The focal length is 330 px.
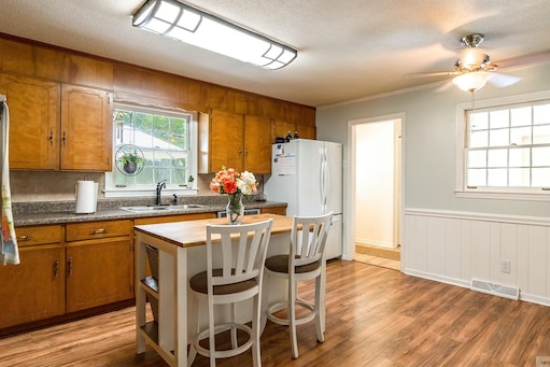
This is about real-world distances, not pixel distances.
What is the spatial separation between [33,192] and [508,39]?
4.44m

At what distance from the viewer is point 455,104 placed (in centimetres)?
373

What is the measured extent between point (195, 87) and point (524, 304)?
428cm

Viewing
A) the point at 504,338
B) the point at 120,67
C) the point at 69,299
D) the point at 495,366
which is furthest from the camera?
the point at 120,67

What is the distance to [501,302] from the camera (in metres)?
3.14

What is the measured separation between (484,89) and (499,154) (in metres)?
0.73

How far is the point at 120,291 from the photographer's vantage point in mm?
3229

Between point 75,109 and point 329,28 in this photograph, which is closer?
point 329,28

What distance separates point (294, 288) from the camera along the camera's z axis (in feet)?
7.71

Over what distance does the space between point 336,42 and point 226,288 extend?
220cm

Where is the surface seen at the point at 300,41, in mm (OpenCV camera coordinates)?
(232, -1218, 2865)

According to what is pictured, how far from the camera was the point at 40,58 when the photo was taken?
3.10 m

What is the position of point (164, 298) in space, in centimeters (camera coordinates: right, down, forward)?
(-69, 73, 215)

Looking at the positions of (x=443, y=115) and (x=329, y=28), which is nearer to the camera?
(x=329, y=28)

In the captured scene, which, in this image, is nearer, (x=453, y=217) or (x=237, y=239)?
(x=237, y=239)

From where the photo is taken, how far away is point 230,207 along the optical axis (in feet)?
7.72

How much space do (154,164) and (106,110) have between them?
87cm

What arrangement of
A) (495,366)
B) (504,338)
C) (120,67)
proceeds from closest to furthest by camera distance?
(495,366)
(504,338)
(120,67)

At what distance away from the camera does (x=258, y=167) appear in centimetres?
473

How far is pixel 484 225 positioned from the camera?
3.49m

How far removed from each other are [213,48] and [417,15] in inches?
63.5

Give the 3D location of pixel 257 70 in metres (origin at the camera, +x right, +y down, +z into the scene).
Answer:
(-0.17, -1.22, 3.65)

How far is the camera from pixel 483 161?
360cm
